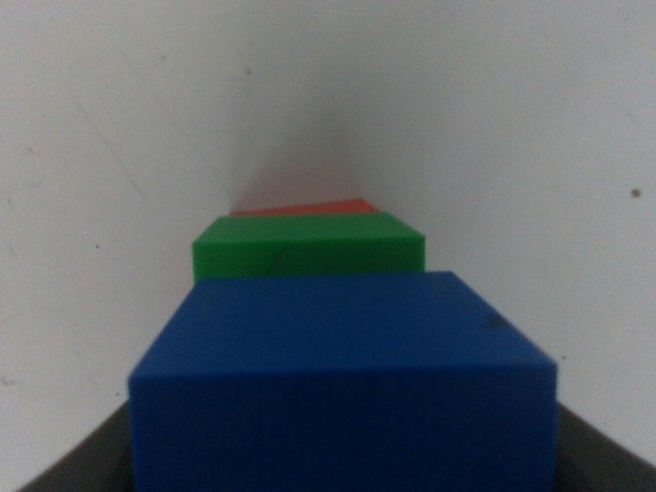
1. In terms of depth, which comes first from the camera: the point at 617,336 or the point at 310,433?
The point at 310,433 is nearer.
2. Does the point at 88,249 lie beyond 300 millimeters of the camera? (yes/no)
No.
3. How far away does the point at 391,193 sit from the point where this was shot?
228 millimeters or so.
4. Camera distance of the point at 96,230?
About 229 millimeters from the camera.
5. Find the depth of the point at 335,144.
The camera is 225 millimeters from the point at 335,144.
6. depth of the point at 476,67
About 223 millimeters.
